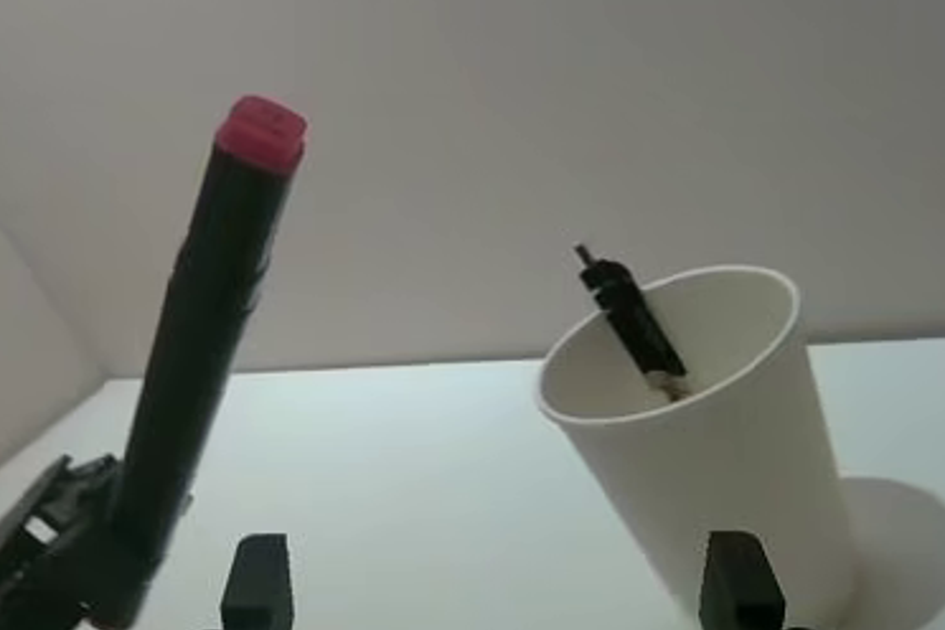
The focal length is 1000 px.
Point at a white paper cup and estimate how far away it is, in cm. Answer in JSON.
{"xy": [737, 453], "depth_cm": 29.3}
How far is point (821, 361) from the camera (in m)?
0.477
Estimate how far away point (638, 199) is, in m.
0.509
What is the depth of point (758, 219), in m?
0.476
